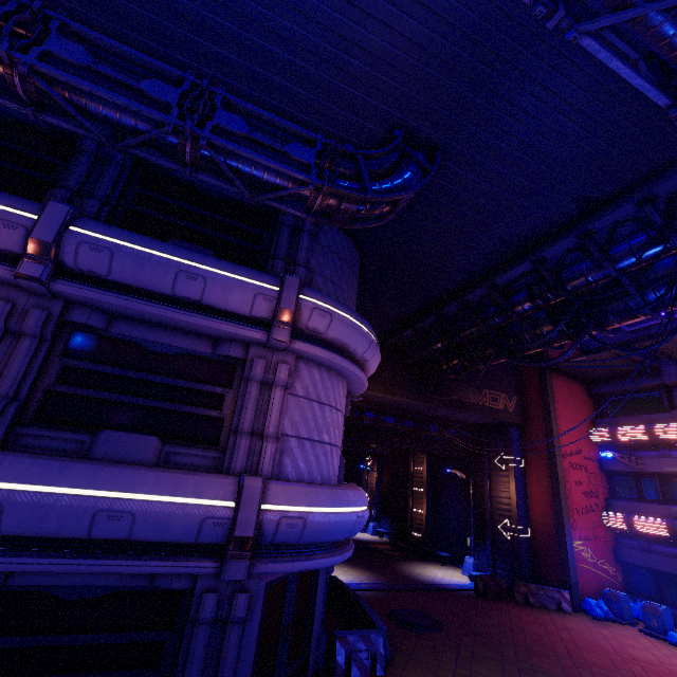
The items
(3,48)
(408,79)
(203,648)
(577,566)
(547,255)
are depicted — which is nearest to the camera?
(3,48)

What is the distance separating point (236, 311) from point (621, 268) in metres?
10.9

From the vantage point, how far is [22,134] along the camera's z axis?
8156 mm

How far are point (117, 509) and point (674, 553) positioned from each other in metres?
24.9

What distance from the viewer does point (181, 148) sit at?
6.11 m

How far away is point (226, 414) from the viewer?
7926 millimetres

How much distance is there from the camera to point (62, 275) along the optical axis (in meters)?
6.84

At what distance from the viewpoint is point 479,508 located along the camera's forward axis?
76.8 feet

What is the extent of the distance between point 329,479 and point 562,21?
9483 mm

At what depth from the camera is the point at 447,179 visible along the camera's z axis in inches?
362

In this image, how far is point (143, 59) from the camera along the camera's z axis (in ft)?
19.0

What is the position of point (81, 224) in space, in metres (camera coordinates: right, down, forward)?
(-5.21, -2.31, 6.88)

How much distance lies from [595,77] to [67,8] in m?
10.4

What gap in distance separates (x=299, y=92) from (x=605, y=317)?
11287 mm

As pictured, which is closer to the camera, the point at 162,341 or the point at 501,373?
the point at 162,341

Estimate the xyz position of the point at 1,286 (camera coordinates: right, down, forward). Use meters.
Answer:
(-6.64, -1.03, 6.68)

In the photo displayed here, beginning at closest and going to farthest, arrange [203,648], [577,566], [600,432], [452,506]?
[203,648]
[577,566]
[600,432]
[452,506]

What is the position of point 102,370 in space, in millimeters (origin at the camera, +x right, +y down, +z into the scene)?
(-5072, 692, 7262)

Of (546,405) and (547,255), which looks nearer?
(547,255)

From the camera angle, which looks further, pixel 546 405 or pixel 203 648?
pixel 546 405

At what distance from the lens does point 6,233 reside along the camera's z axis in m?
6.36

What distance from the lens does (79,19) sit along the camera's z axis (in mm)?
6691

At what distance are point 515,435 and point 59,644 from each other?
22.7m
